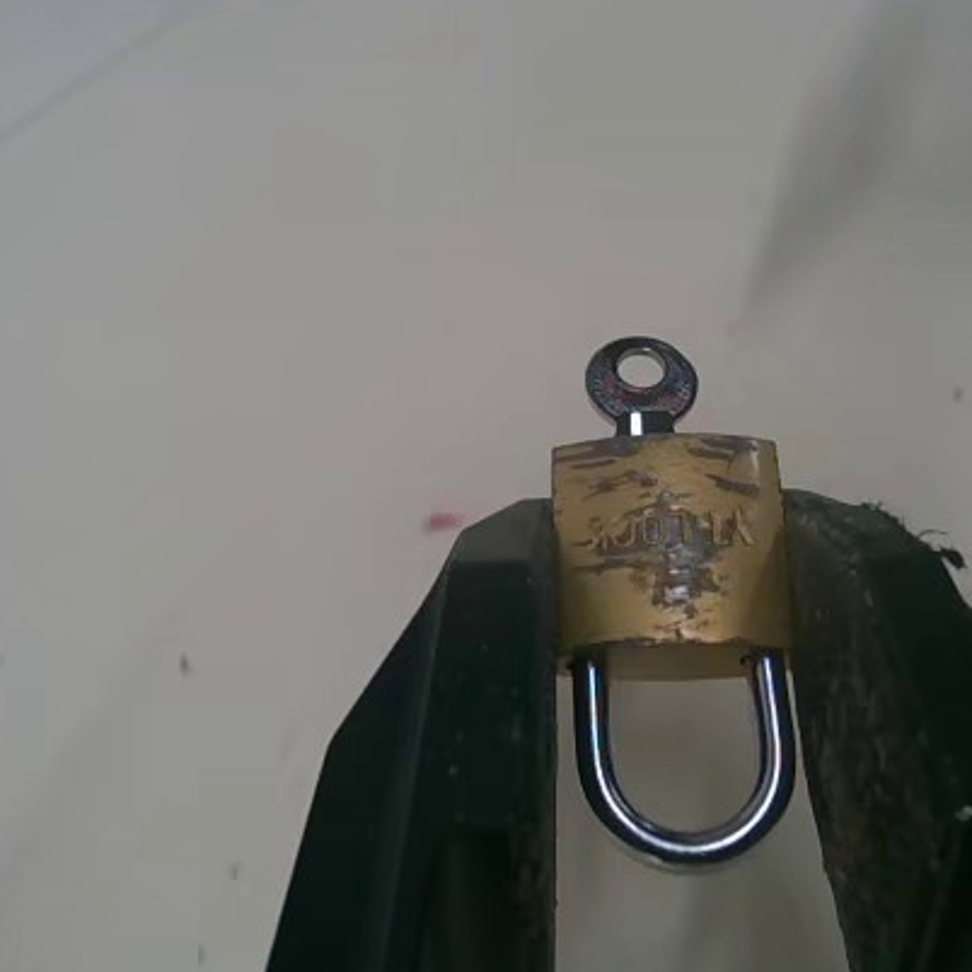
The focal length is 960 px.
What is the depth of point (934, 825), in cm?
6.0
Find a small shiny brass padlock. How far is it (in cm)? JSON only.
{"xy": [673, 579], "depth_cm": 9.0}
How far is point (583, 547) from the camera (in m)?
0.094
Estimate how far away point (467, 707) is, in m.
0.066
